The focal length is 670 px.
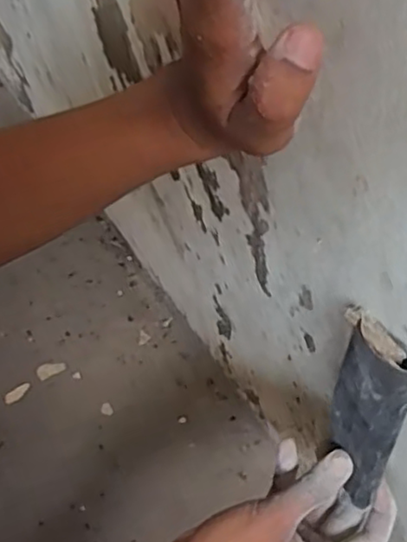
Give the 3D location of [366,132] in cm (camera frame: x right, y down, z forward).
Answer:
(6.9, -5.8, 27.7)

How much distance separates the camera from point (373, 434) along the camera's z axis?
0.354 meters

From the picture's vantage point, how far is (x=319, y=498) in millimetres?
395

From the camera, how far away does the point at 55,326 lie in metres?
0.837

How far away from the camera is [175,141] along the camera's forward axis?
32.8 centimetres

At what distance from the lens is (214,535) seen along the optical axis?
385 mm

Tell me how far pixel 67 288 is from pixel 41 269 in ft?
0.164

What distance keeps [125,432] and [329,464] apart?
1.232ft

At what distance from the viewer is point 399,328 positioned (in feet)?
1.080

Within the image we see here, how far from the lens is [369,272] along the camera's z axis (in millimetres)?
332

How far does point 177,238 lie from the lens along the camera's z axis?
2.142 ft

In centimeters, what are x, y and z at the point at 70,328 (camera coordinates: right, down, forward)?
(-15.5, 7.1, 83.2)

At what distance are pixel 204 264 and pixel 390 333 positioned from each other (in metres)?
0.297

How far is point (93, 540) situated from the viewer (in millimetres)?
667

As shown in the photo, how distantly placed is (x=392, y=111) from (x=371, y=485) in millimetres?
235

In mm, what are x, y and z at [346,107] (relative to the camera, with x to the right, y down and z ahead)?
(61, -69, 282)
